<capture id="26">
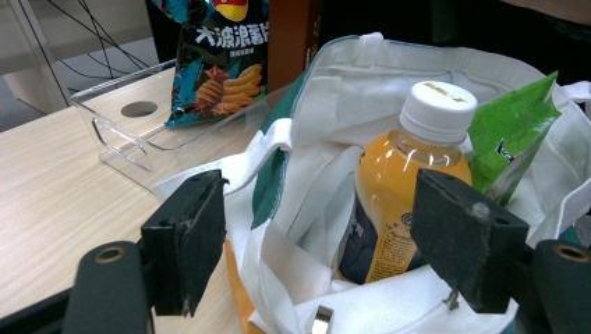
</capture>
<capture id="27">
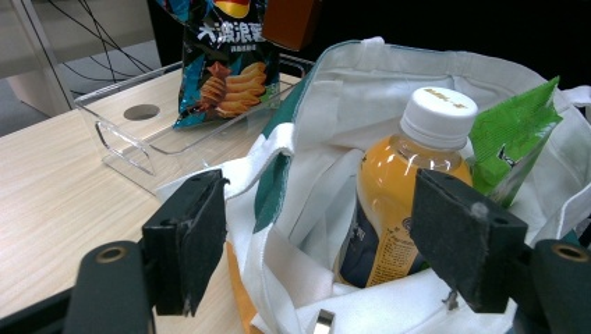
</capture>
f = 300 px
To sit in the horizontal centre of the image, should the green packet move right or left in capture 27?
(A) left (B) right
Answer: A
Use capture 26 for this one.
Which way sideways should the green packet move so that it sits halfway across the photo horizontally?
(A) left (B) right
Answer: A
